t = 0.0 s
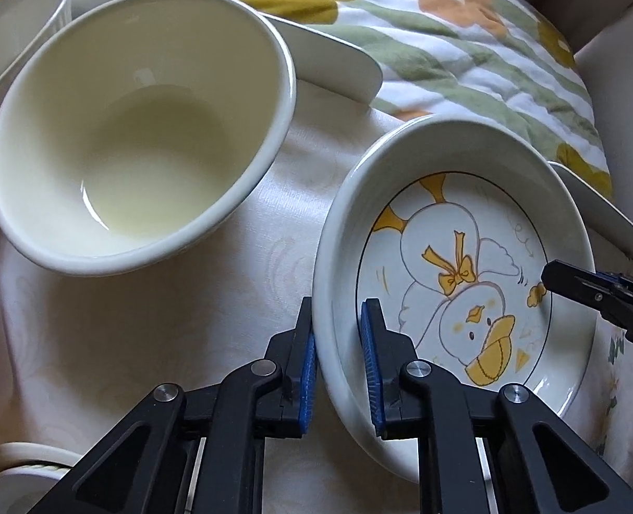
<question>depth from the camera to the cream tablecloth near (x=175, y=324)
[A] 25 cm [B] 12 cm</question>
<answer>B</answer>
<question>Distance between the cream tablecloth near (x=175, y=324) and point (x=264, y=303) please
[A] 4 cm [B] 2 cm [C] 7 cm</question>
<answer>A</answer>
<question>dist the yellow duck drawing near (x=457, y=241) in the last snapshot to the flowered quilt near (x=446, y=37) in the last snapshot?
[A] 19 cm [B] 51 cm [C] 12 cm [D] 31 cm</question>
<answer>B</answer>
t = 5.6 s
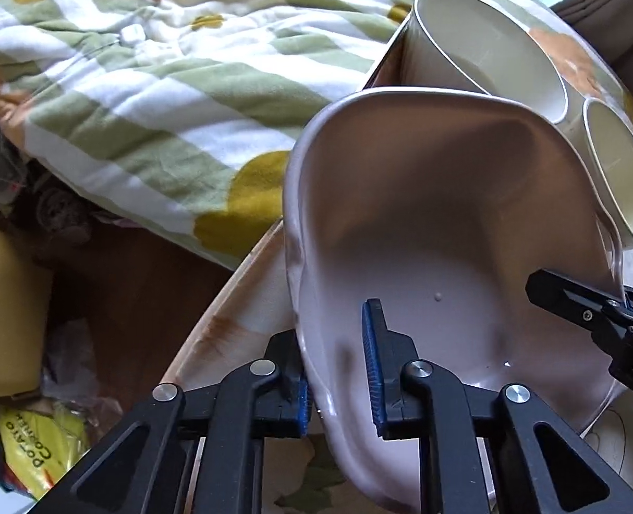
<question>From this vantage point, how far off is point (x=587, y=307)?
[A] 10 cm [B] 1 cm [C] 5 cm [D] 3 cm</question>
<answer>A</answer>
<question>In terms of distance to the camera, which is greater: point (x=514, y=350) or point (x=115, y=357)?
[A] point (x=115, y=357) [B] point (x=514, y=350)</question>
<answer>A</answer>
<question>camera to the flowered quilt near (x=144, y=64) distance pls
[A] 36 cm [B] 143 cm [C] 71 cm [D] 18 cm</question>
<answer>A</answer>
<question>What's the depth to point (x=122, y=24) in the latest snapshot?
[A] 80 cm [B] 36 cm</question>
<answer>B</answer>
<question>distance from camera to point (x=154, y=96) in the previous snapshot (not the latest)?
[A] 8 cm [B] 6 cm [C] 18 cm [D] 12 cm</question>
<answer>D</answer>
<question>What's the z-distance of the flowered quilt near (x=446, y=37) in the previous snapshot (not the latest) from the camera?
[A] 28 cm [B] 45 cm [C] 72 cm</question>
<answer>B</answer>
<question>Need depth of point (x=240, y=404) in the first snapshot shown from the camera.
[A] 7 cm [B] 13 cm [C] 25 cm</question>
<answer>A</answer>
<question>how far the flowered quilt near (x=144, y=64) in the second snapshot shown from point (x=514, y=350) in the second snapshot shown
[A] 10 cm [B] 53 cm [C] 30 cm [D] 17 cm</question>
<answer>B</answer>
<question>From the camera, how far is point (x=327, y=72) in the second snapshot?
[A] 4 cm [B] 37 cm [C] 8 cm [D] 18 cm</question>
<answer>B</answer>
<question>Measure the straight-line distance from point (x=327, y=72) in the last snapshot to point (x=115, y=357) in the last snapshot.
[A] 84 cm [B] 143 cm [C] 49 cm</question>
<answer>A</answer>
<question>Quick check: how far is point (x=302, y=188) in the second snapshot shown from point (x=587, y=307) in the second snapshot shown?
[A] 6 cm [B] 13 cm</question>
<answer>B</answer>
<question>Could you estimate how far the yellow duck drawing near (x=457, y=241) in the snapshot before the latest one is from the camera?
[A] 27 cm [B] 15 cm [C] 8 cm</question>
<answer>B</answer>
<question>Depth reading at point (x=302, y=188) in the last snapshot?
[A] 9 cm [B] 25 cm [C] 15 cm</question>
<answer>A</answer>
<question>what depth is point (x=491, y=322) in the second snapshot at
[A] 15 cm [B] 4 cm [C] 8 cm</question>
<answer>A</answer>
